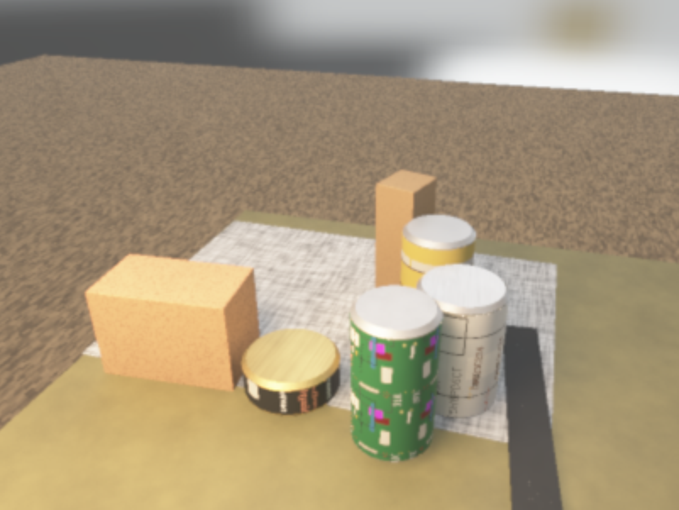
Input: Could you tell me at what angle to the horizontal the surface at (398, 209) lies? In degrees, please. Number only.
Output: 90
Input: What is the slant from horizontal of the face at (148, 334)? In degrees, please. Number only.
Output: 90
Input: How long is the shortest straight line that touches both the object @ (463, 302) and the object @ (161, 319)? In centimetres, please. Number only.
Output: 15
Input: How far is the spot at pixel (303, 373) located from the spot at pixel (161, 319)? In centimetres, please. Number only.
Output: 13
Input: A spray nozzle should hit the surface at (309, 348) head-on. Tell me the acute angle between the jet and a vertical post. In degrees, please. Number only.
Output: 0
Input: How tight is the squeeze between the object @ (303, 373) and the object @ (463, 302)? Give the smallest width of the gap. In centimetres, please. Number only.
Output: 6
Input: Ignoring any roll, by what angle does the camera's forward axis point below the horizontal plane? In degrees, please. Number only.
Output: 28
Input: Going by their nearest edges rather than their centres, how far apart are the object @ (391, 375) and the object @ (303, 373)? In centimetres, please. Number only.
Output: 3
